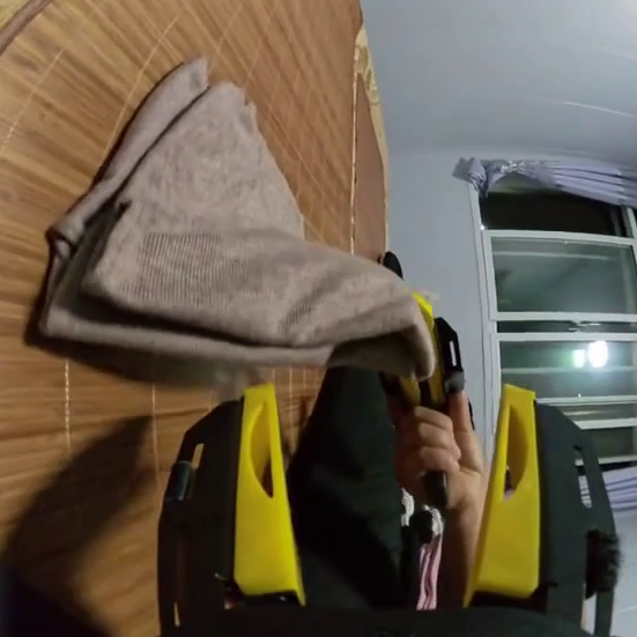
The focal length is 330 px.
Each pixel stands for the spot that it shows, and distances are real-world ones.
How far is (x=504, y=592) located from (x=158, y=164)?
0.282 m

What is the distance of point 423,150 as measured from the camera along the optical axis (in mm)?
2813

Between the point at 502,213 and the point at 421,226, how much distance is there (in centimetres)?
82.0

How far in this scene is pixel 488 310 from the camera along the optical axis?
95.10 inches

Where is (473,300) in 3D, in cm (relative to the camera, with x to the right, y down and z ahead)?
(124.2, -18.8, 246.9)

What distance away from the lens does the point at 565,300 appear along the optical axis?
7.665ft

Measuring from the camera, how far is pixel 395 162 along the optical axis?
2857 millimetres

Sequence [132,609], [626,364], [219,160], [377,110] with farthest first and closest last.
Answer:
1. [626,364]
2. [377,110]
3. [219,160]
4. [132,609]

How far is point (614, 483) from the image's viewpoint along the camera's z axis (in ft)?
5.449

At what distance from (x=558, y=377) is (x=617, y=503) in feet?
4.079

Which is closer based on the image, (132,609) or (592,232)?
(132,609)

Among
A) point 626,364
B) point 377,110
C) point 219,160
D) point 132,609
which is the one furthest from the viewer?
point 626,364

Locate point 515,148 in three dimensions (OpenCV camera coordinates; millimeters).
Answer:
(1701, -1682, 2508)

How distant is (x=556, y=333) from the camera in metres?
2.278

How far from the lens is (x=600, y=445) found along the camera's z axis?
1934mm

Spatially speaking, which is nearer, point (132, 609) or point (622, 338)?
point (132, 609)

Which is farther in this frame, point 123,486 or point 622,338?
point 622,338

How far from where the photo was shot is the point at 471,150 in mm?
2691

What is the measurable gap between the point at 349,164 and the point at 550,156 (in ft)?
9.046

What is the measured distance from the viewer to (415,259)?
2.667 meters

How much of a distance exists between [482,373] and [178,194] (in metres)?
2.581

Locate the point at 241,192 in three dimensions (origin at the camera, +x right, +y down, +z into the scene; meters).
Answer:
(-0.080, -0.129, 0.325)

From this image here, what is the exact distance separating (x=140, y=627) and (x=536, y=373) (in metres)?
2.915
